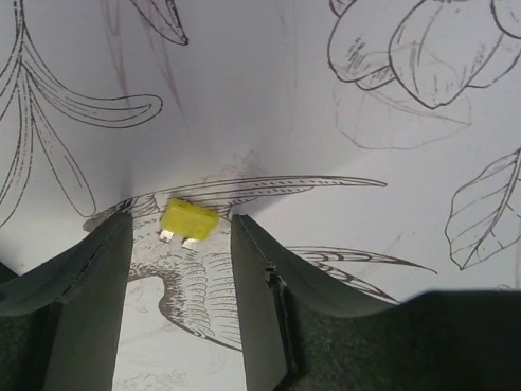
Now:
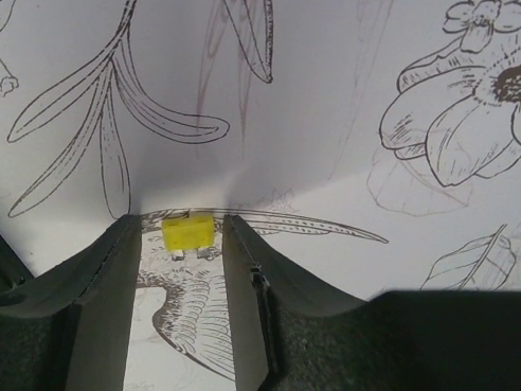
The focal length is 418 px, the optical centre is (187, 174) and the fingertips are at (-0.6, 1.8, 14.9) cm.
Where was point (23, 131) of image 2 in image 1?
out of view
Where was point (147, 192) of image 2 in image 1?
[106, 184]
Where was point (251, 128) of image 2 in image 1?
[185, 97]
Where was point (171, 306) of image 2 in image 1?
[172, 293]
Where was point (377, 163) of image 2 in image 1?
[341, 101]
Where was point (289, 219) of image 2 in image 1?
[263, 182]
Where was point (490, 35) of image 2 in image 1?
out of view
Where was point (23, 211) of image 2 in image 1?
[0, 226]
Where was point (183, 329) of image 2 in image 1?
[194, 313]
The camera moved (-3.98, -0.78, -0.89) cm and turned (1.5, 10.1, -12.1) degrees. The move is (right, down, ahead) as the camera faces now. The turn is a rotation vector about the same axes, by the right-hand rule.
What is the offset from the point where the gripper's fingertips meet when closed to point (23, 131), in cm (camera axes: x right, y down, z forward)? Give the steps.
Match in image 1: out of view, so can't triangulate
Depth by eye ≈ 13.1 cm
Right of the camera = (x − centre x) × depth ÷ focal length = (23 − 187) × 13.1 ÷ 418 = -5.1 cm
Down from the camera = (y − centre y) × depth ÷ focal length = (131 − 174) × 13.1 ÷ 418 = -1.3 cm
From the fingertips = (right, down, depth) − fingertips = (-5.1, -1.3, 13.1) − (-0.6, 1.8, 14.9) = (-4.5, -3.1, -1.8) cm
Between the fingers? no
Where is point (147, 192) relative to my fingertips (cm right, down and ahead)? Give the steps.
Match in image 1: (106, 184)
Lens distortion: small
With the camera's turn undone = (106, 184) rotated by (-1.5, -10.1, 12.1) degrees = (25, 170)
Shift in x = 25 − 147 = -122 px
Pixels from centre = 25 − 187 = -162 px
Depth = (focal length × move right − pixels from centre × move ahead) ÷ shift = (418 × (-3.98) − (-162) × (-0.89)) ÷ (-122) = (-1663.64 − 144.18) ÷ (-122) = -1807.82 ÷ (-122) = 14.8 cm
Right of the camera = (x − centre x) × depth ÷ focal length = (147 − 187) × 14.8 ÷ 418 = -1.4 cm
Down from the camera = (y − centre y) × depth ÷ focal length = (192 − 174) × 14.8 ÷ 418 = 0.6 cm
From the fingertips = (right, down, depth) − fingertips = (-1.4, 0.6, 14.8) − (-0.6, 1.8, 14.9) = (-0.8, -1.2, -0.1) cm
Between the fingers? maybe
